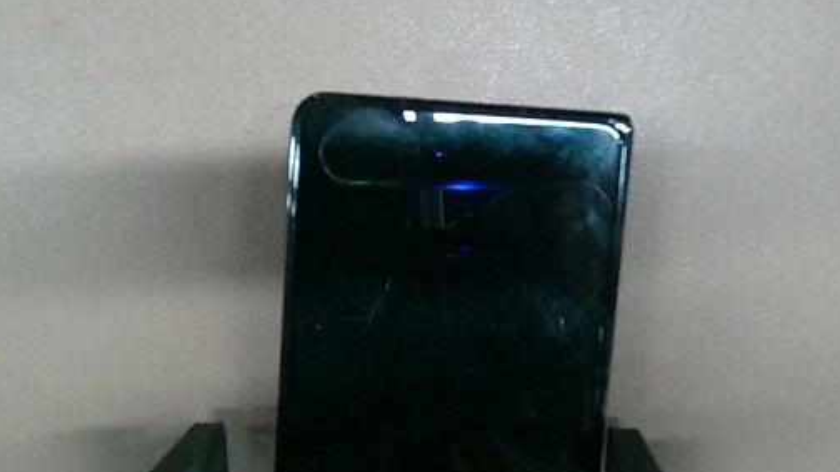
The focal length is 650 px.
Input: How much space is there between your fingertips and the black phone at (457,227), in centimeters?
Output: 6.7 centimeters
